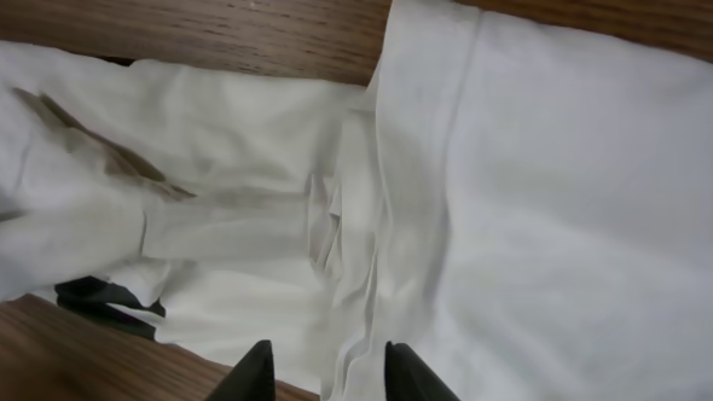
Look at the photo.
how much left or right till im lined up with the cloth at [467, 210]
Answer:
Right 5.0 cm
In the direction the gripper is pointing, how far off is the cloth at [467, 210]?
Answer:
7.0 cm
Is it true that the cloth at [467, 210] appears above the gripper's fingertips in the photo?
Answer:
Yes
